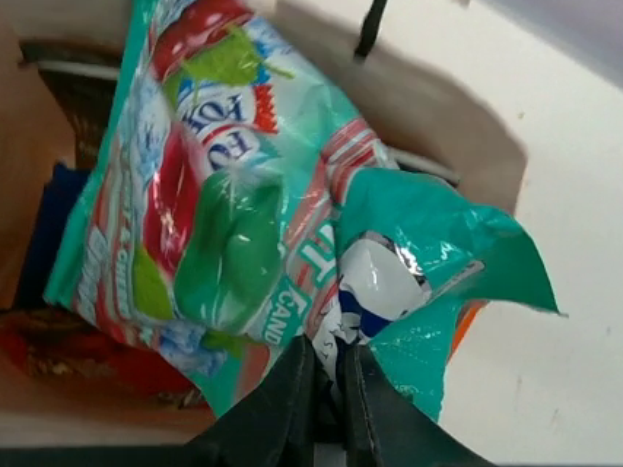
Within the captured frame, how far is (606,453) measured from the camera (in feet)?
1.493

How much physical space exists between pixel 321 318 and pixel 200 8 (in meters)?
0.089

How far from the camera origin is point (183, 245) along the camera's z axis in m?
0.151

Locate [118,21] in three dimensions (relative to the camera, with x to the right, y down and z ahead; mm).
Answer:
(-61, -67, 189)

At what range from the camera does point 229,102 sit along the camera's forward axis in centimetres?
14.7

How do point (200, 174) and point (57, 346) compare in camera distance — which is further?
point (57, 346)

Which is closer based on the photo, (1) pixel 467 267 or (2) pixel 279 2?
(1) pixel 467 267

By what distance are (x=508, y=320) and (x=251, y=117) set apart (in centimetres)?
36.8

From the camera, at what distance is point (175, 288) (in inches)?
6.01

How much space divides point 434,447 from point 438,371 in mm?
70

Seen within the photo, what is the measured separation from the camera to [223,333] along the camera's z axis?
14.9cm

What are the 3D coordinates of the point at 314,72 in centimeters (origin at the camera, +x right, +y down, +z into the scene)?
(0.1, -4.0, 14.8)

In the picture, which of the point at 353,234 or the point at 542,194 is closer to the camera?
the point at 353,234

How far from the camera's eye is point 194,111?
5.81 inches

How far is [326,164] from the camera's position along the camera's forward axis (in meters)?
0.140

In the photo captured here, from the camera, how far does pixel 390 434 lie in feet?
0.268

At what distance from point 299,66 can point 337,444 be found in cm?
9.2

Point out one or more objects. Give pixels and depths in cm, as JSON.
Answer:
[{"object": "red-orange packet", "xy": [78, 346], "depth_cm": 25.6}]
